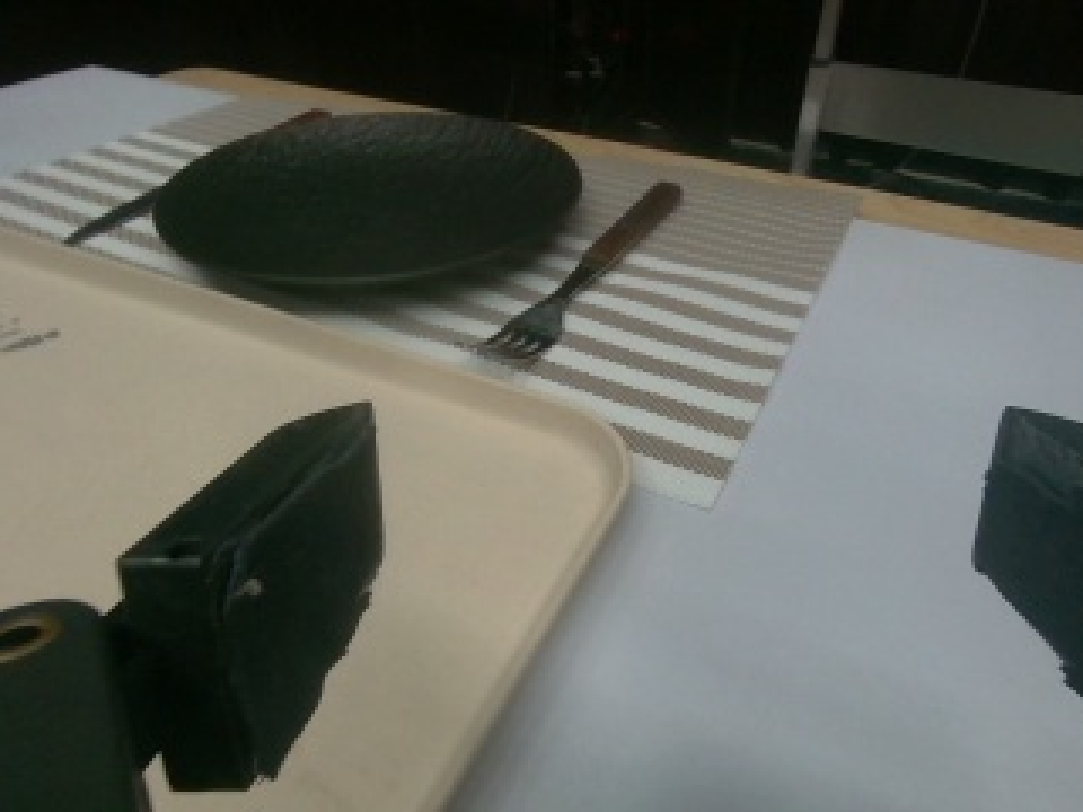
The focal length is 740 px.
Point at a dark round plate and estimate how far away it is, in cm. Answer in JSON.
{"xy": [373, 197], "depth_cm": 39.5}
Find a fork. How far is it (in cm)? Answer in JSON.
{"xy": [529, 336], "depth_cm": 30.6}
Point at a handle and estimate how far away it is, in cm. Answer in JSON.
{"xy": [658, 201], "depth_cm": 40.0}
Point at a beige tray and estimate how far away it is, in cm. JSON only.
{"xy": [59, 434], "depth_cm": 25.2}
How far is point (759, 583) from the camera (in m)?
0.21
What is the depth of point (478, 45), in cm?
151.1
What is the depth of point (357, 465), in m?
0.08
